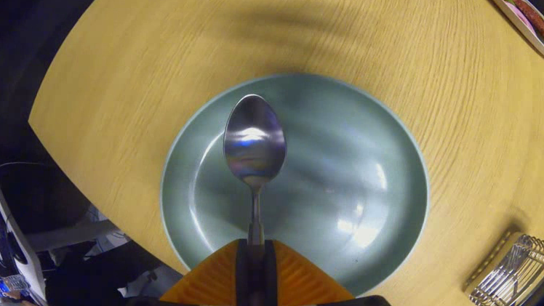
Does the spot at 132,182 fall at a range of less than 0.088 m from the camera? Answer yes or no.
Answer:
no
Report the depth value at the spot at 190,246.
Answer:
around 0.18 m
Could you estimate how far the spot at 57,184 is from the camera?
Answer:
around 0.75 m
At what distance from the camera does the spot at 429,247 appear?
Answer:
around 0.17 m
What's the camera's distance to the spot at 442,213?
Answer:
around 0.17 m
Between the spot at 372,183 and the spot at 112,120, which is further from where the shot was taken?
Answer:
the spot at 112,120
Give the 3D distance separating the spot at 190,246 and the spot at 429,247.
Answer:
around 0.22 m
